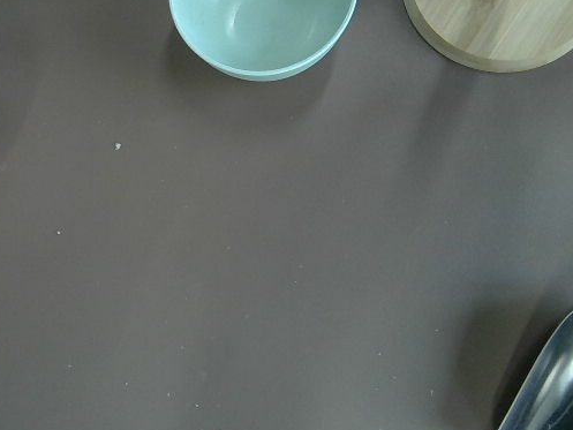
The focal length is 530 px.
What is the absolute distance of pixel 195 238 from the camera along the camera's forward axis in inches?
16.05

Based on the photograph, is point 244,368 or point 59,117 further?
point 59,117

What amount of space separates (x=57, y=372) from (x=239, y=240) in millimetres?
170

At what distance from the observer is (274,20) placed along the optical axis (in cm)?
42.2

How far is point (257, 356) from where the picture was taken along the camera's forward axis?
1.293 feet

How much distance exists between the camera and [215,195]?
1.349 ft

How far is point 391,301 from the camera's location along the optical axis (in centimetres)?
39.4

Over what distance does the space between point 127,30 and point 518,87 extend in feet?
1.029

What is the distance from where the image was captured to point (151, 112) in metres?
0.423

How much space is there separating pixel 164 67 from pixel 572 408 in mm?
382

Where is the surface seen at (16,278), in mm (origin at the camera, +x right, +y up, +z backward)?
(-212, -50, -411)

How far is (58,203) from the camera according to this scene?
41.7cm

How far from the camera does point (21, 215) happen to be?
16.45 inches

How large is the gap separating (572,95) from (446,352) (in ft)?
0.700

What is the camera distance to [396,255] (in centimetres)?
39.8

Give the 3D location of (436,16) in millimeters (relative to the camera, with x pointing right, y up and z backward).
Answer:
(114, 152, -408)

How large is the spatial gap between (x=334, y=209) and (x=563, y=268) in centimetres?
16.6

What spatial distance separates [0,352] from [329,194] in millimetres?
280

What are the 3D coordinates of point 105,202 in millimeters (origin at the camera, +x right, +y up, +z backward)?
(-143, 10, -415)

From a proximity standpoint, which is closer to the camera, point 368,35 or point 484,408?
point 484,408

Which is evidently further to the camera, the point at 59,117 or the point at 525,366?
the point at 59,117
